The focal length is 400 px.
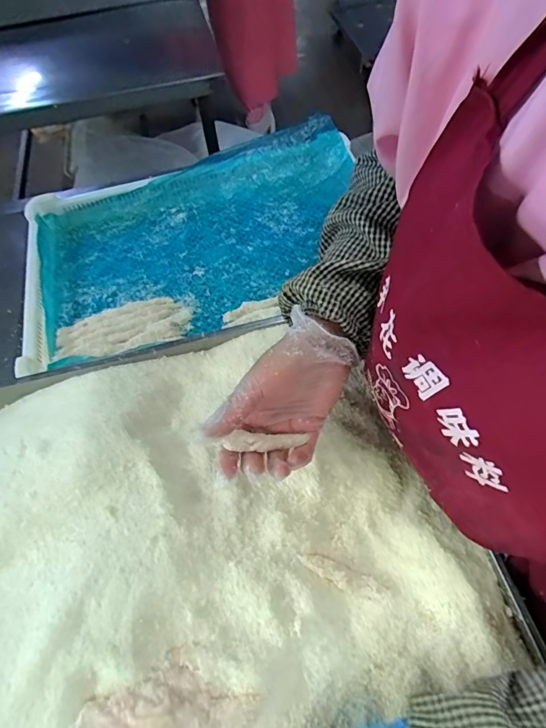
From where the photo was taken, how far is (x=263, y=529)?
40.6cm

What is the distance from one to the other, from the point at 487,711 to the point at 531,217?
0.29m

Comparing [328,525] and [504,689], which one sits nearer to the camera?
[504,689]

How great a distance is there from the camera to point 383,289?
293mm

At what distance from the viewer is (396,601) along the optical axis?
38.5 cm

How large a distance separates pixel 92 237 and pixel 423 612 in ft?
2.48

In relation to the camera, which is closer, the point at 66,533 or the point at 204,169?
the point at 66,533

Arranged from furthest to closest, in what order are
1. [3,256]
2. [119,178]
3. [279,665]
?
1. [119,178]
2. [3,256]
3. [279,665]

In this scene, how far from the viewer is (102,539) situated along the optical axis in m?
0.40

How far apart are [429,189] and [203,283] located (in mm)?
462

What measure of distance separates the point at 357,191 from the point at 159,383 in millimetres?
314

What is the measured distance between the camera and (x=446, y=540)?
1.299 ft

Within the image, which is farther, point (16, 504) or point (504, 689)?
point (16, 504)

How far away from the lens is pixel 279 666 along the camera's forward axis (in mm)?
349

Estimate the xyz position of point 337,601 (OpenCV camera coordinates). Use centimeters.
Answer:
(6.2, 22.7, 38.6)

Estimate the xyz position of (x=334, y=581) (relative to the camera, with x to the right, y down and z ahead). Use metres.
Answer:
(0.059, 0.208, 0.386)

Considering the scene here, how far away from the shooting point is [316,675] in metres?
0.36

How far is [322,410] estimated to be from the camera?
375 millimetres

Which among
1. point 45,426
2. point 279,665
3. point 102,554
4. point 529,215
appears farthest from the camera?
point 45,426

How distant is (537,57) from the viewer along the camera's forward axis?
0.611 ft

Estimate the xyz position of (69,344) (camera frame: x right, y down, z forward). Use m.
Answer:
(-0.305, -0.029, 0.605)

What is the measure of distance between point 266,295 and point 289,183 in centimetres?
27.3

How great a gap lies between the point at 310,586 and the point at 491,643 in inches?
6.34
